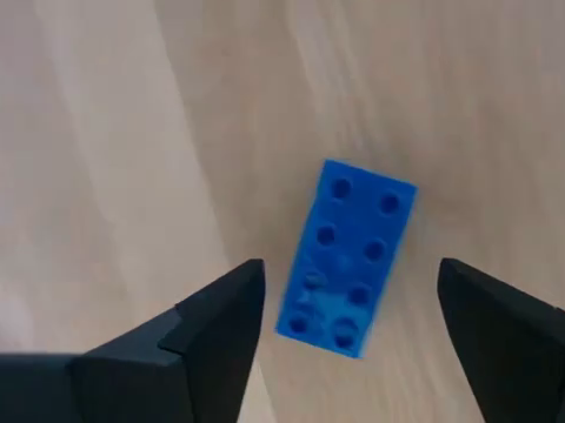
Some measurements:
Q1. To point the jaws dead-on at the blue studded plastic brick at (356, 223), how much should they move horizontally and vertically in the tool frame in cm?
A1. That's 0.3 cm right and 0.8 cm up.

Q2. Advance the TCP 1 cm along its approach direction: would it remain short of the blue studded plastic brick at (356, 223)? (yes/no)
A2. Yes

